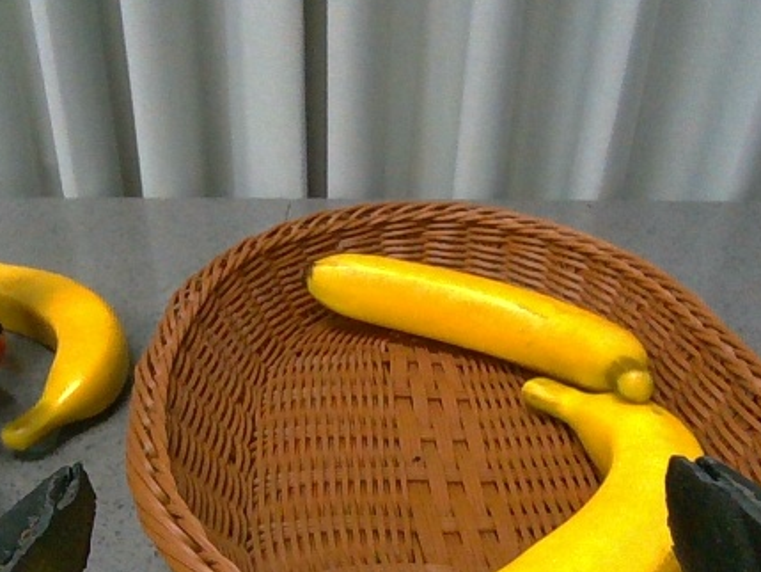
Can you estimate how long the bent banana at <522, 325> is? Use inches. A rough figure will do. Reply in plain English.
My estimate is 7 inches.
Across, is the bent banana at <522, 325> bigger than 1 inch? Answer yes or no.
Yes
